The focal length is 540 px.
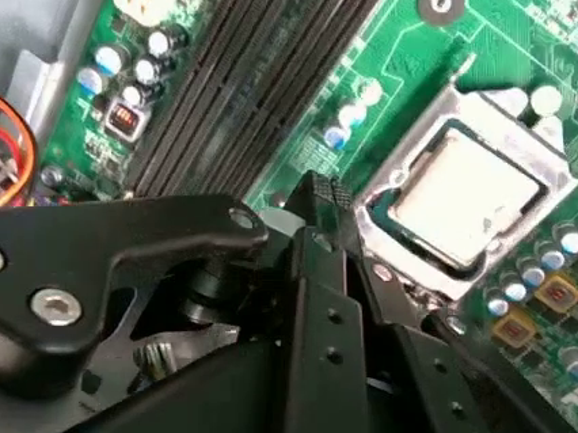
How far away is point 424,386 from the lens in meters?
0.09

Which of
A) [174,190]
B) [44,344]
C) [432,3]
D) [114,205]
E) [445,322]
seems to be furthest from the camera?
[174,190]

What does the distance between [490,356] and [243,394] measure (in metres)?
0.06

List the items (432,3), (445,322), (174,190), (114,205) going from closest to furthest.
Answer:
(114,205), (445,322), (432,3), (174,190)

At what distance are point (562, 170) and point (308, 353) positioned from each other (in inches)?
4.20

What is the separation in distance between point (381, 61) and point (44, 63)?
0.365 feet

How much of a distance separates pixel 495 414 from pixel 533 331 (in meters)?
0.07

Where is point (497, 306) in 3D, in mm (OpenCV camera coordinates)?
(66, 28, 167)

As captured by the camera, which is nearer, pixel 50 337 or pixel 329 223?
pixel 50 337

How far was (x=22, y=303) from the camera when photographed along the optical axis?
68mm

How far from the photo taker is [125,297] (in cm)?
9.5

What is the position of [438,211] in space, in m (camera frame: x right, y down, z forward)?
(0.045, -0.002, 0.160)

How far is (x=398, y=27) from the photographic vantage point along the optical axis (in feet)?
0.49

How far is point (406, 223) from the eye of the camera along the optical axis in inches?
6.48

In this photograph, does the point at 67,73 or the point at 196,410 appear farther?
the point at 67,73

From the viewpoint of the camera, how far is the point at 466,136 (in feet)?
0.49

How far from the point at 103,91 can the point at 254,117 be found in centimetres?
5.1

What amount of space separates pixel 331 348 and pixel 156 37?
0.352 ft

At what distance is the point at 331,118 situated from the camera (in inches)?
6.42

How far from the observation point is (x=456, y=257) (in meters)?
0.16

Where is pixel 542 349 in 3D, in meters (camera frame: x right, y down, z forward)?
(0.086, 0.045, 0.178)

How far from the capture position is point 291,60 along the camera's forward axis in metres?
0.15

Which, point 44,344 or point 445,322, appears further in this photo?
point 445,322
